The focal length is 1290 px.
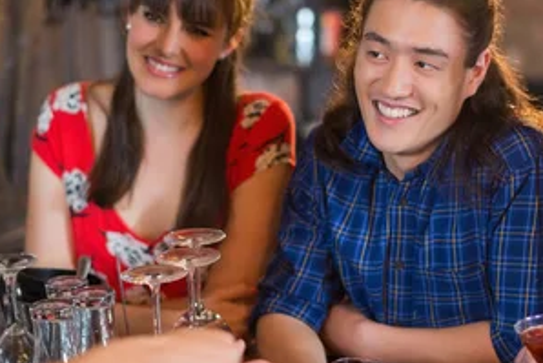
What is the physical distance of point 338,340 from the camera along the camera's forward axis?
2.43 m

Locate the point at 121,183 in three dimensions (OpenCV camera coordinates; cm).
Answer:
(-34, 0, 293)

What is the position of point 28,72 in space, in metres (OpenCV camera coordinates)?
(-0.81, -0.36, 4.32)

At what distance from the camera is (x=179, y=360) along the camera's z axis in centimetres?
154

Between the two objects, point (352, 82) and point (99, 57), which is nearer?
point (352, 82)

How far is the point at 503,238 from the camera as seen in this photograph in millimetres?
2327

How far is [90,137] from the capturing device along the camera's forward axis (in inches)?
118

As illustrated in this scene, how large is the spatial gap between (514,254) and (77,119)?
1.15 meters

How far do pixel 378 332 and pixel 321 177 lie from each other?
0.34 meters

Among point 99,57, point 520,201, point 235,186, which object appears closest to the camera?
point 520,201

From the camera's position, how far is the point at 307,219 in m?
2.52

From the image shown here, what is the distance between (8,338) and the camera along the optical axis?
83.7 inches

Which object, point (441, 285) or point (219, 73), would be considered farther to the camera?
point (219, 73)

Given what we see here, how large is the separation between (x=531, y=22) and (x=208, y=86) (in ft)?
11.9

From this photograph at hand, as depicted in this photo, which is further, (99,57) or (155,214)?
(99,57)

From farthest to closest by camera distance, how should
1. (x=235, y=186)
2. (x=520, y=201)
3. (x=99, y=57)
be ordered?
(x=99, y=57) > (x=235, y=186) > (x=520, y=201)

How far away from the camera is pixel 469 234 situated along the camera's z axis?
93.7 inches

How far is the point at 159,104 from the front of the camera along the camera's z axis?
295cm

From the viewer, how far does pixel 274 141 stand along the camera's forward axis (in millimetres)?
2918

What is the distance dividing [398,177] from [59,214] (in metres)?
0.88

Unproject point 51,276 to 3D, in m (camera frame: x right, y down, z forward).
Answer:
(-0.39, 0.17, 2.31)

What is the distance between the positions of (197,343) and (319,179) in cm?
99

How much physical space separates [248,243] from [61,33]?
201cm
